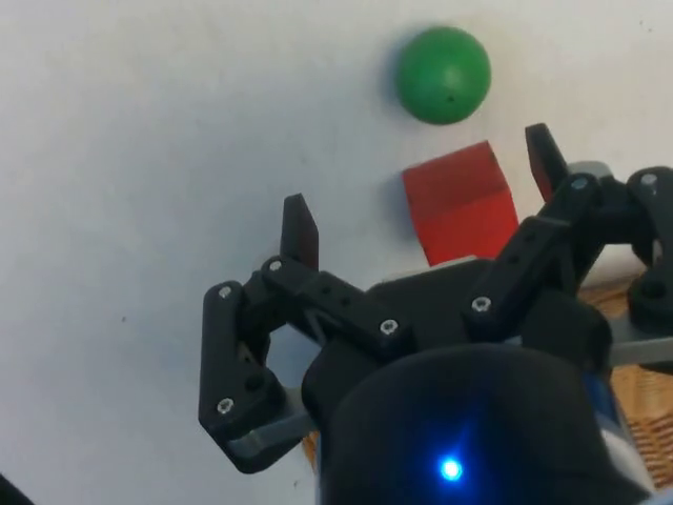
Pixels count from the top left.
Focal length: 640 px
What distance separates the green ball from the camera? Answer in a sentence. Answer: The estimated depth of the green ball from the camera is 28.0 cm.
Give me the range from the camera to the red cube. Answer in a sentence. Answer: The distance between the lens and the red cube is 31.5 cm.
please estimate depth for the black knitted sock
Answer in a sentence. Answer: I don't see any black knitted sock in this image.
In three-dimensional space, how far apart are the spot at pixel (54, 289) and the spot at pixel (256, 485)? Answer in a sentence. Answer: Measured point to point, the spot at pixel (54, 289) and the spot at pixel (256, 485) are 25.1 cm apart.
